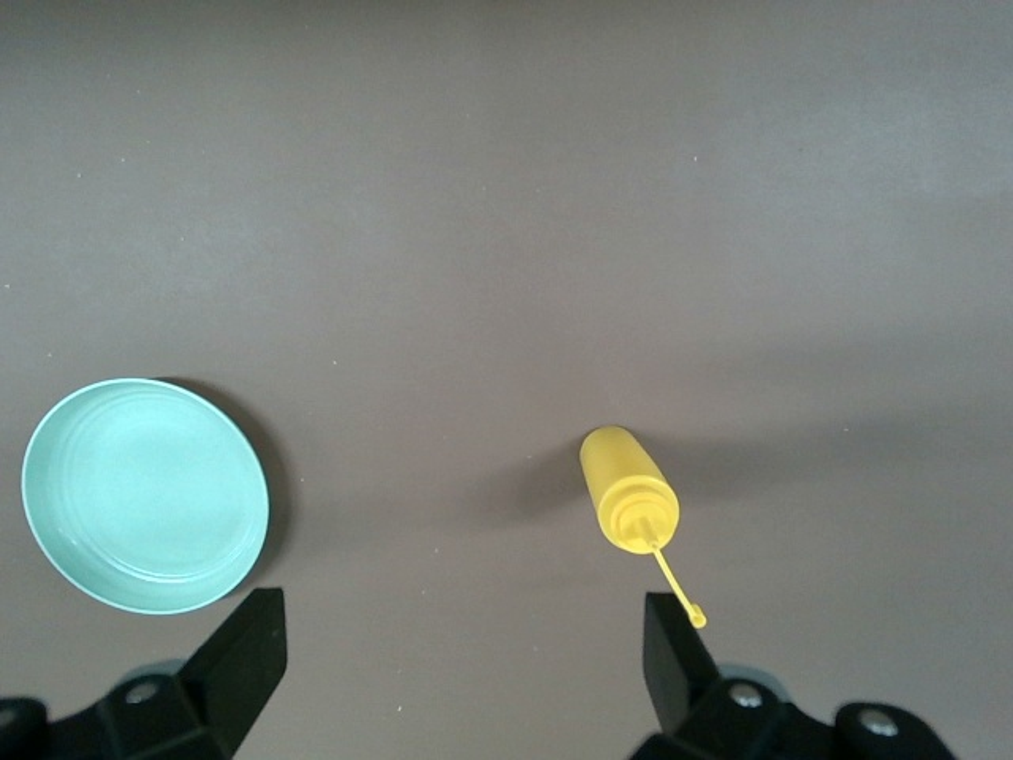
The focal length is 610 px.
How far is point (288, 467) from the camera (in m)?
0.502
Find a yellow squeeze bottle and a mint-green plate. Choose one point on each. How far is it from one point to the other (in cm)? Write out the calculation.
Yellow squeeze bottle: pixel (635, 499), depth ≈ 34.9 cm
Mint-green plate: pixel (146, 490), depth ≈ 50.4 cm
Offset across the image ≈ 37.4 cm
Depth offset = 50.4 - 34.9 = 15.5 cm
Total distance = √(offset across the image² + depth offset²) = √(37.4² + 15.5²) = 40.5 cm
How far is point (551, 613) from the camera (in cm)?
51.9
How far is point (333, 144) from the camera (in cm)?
45.6
